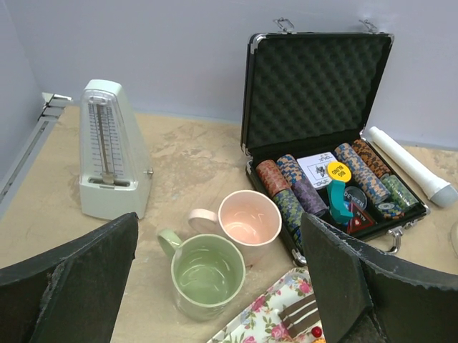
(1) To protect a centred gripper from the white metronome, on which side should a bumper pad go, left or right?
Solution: Left
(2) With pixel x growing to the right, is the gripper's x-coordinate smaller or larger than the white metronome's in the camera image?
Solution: Larger
